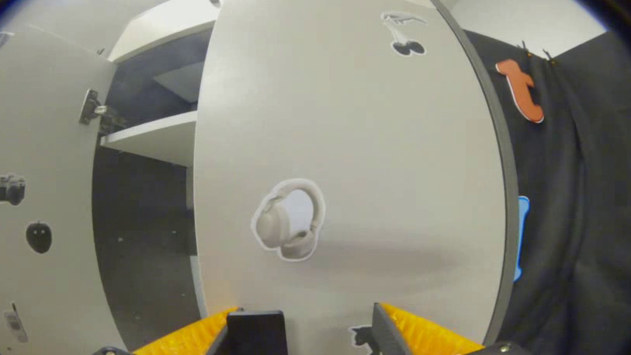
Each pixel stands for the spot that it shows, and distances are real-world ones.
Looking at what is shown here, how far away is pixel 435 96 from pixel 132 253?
484 mm

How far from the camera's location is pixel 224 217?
168 mm

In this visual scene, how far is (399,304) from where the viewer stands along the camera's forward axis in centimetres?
16.5

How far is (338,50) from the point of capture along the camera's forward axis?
7.79 inches

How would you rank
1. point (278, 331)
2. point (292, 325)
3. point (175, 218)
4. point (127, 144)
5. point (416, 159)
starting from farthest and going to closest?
point (175, 218), point (127, 144), point (416, 159), point (292, 325), point (278, 331)

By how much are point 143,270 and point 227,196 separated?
0.332m

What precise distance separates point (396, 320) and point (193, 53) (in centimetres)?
46.5

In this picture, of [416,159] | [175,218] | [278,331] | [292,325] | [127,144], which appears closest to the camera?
[278,331]

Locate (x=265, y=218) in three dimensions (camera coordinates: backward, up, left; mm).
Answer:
(-170, -32, 35)

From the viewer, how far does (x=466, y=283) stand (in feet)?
0.565

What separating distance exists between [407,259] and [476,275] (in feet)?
0.262

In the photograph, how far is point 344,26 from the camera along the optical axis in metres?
0.204

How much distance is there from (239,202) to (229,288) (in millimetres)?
73

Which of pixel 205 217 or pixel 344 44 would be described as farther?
pixel 344 44

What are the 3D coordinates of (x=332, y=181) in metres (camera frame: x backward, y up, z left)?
(-0.178, -0.003, -0.012)

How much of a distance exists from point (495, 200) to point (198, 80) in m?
0.542

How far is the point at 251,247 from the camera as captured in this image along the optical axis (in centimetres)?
16.5

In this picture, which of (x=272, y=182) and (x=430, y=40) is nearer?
(x=272, y=182)

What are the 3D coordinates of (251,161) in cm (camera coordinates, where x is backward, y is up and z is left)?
(-17.6, 1.4, 4.6)

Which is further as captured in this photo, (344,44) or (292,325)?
(344,44)

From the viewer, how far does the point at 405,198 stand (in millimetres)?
181

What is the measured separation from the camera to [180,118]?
0.930ft

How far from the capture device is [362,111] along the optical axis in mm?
189
